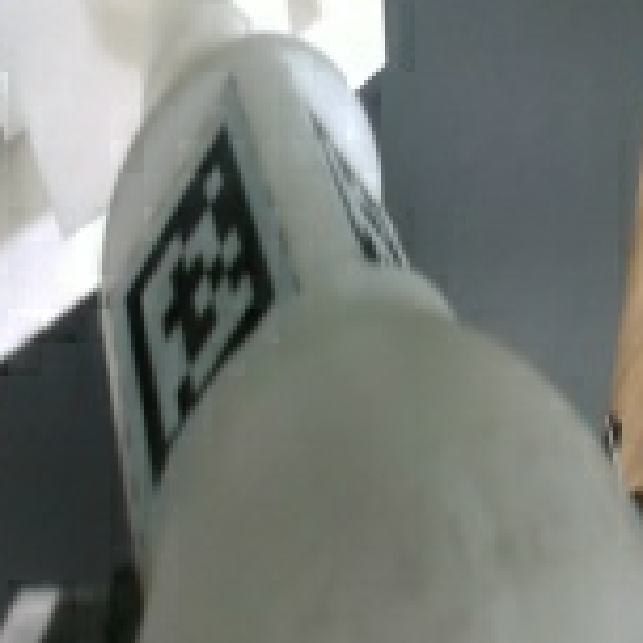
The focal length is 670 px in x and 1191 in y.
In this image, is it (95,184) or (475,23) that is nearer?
(95,184)

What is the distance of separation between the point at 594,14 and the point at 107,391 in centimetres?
22.5

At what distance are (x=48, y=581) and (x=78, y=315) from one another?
7.7 cm

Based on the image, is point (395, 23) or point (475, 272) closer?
point (395, 23)

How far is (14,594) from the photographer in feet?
0.894

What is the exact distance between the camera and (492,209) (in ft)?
1.026

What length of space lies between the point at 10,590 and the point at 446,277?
7.86 inches

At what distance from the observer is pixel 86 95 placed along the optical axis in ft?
0.455

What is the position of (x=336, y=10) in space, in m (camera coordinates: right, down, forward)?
(0.005, -0.054, 0.203)

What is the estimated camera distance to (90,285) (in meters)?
0.193

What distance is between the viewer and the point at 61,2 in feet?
0.425

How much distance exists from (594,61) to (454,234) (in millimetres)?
80

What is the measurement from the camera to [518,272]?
0.341 meters

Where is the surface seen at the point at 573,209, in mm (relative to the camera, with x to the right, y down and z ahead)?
(131, -33, 341)

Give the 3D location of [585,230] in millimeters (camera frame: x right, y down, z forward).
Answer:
(142, -27, 353)

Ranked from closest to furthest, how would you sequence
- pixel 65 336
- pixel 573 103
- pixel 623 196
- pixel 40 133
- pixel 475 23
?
pixel 40 133 < pixel 65 336 < pixel 475 23 < pixel 573 103 < pixel 623 196

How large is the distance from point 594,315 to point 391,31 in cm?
20.4

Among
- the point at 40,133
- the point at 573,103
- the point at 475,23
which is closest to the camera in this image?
the point at 40,133

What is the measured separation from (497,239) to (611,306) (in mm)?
113

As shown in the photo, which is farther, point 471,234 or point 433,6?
point 471,234

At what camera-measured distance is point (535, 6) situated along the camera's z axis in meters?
0.275

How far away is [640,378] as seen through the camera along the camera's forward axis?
2.072 m

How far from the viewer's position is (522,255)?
338 millimetres
